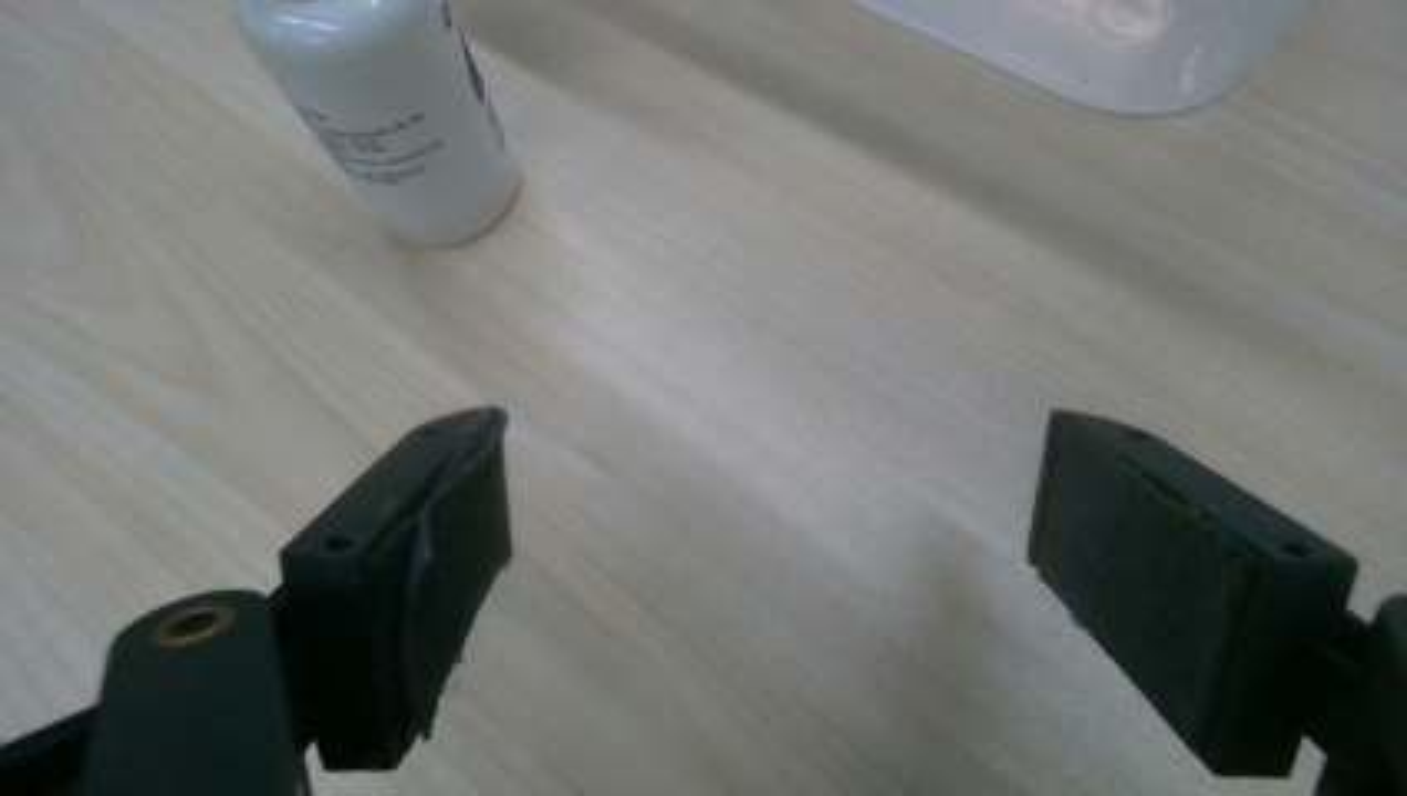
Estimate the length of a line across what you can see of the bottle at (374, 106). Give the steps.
Physical span ≈ 2.9 cm
Edge pixels: (323, 144), (464, 40)
Span in pixels = √((464 - 323)² + (144 - 40)²) = 175 px
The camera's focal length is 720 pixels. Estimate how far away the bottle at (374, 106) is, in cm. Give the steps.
Depth = focal length · physical span / span in pixels = 720 · 2.9 / 175 = 11.9 cm
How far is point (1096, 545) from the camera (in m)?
0.080
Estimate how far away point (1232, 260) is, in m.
0.137
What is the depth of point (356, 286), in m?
0.144
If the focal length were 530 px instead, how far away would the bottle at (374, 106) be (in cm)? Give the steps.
Depth = focal length · physical span / span in pixels = 530 · 2.9 / 175 = 8.8 cm
